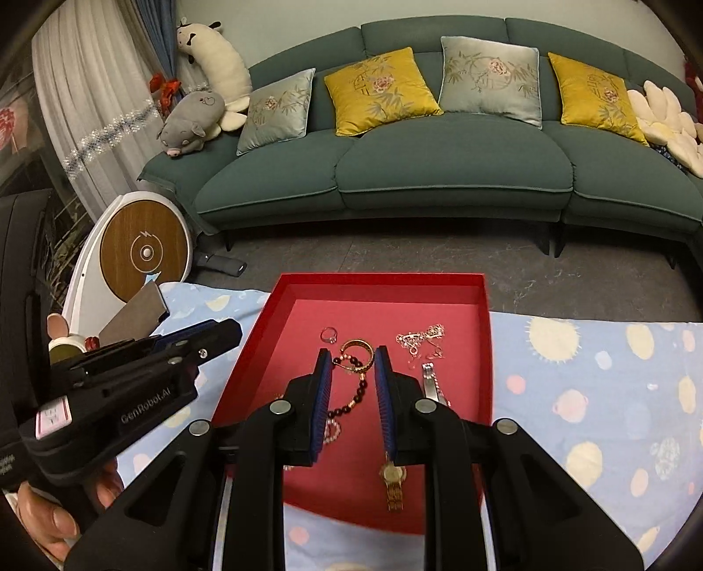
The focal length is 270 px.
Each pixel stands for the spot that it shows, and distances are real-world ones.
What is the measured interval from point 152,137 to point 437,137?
4.795ft

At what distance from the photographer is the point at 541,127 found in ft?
2.23

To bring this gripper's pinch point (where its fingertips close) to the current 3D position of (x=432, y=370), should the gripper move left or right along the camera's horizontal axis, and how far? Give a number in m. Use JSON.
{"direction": "right", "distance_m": 0.076}

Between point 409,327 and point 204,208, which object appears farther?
point 204,208

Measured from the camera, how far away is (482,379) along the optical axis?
0.696 feet

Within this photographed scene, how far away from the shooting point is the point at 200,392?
29.0cm

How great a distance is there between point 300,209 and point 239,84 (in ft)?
3.70

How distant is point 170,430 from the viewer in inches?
9.92

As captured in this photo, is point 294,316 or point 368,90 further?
point 368,90

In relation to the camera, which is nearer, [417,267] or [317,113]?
[417,267]

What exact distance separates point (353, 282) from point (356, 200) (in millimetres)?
539

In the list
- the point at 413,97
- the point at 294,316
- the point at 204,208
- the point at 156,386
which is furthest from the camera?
the point at 204,208

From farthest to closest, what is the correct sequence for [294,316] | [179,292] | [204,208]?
[204,208] > [179,292] > [294,316]

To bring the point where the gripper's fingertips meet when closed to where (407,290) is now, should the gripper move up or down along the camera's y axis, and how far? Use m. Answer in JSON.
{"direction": "up", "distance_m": 0.031}

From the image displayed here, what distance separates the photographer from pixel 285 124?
1003 millimetres

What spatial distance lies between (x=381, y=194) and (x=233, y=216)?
0.61 metres

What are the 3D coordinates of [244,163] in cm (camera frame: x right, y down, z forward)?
(-45.3, -51.4, 99.7)

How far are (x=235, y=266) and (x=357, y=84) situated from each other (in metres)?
0.94

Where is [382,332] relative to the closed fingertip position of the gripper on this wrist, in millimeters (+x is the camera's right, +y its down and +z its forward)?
(33, 16, 165)

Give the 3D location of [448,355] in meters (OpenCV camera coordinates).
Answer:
(0.097, 0.071, 0.254)

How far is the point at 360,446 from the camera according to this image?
0.21 m

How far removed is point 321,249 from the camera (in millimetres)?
1098

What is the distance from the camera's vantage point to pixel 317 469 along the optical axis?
8.03 inches

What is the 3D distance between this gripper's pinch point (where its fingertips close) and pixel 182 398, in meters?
0.08

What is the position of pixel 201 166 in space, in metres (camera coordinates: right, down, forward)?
(-0.703, -0.554, 1.036)

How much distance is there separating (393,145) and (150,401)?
0.83 m

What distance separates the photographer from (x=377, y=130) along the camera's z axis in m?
0.86
